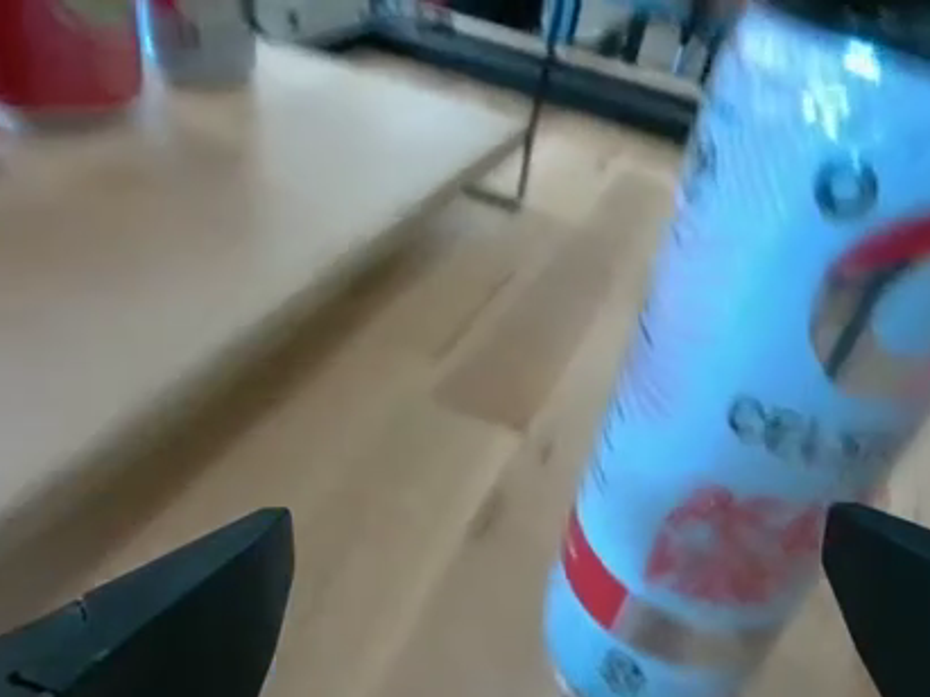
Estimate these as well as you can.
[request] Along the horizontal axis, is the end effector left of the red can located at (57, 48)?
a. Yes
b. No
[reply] b. No
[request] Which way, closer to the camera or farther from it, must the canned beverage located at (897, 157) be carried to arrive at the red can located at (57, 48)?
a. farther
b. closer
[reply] a. farther
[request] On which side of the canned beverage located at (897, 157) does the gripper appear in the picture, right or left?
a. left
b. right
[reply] a. left
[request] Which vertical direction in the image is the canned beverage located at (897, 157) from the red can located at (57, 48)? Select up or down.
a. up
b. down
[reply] b. down
